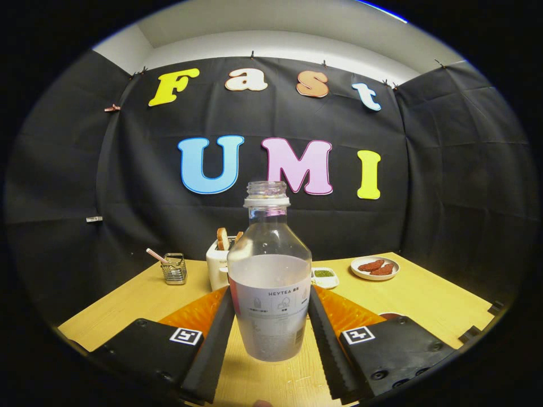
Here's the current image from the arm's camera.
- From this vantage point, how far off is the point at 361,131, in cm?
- 89.7 centimetres.
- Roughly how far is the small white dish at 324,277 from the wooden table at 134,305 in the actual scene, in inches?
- 25.1 inches.
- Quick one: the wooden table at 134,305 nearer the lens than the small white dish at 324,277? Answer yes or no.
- Yes.
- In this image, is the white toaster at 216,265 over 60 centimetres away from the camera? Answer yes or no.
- No.
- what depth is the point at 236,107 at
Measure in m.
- 0.791 metres.
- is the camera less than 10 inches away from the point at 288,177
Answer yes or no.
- No.
